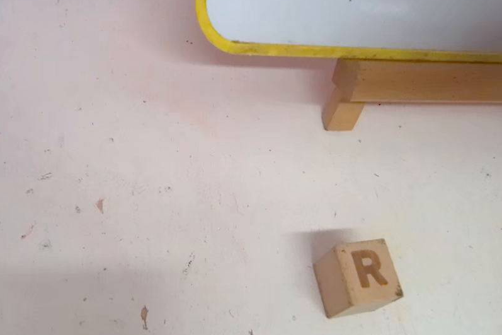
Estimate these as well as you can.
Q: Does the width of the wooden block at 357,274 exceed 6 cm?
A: No
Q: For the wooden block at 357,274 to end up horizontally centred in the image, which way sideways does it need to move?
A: Left
